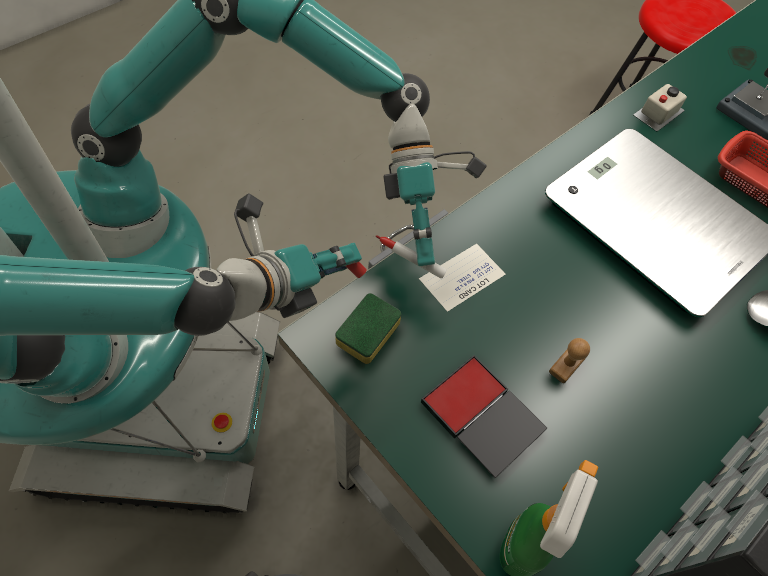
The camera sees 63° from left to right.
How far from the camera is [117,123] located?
98.6 cm

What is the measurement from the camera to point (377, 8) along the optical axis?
103.19 inches

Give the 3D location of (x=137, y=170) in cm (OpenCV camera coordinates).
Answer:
(-43.2, -20.6, 109.6)

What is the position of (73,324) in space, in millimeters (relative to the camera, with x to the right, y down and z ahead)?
(-282, 33, 568)

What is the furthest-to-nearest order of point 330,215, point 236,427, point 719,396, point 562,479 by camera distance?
1. point 330,215
2. point 236,427
3. point 719,396
4. point 562,479

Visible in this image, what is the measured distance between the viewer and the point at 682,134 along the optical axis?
1.246 metres

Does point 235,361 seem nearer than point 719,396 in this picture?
No

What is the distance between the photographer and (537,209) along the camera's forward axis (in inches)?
44.42

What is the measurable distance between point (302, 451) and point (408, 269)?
79.5 centimetres

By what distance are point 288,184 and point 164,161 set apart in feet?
1.429

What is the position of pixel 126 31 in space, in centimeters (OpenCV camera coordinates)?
(-101.7, -101.3, 246.8)

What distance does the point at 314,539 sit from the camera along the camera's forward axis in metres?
1.533

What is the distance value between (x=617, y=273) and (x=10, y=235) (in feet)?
3.575

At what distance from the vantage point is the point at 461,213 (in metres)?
1.115

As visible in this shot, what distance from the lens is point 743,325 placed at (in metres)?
1.024

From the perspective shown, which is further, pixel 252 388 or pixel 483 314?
pixel 252 388

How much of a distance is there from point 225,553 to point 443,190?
50.90 inches

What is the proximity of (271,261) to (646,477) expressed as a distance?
1.996ft

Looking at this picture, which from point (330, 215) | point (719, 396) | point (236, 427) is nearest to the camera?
point (719, 396)

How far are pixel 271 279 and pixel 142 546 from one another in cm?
112.4

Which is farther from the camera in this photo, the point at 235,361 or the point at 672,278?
the point at 235,361

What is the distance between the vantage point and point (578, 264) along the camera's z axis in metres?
1.070

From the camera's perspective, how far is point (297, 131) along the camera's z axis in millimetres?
2235
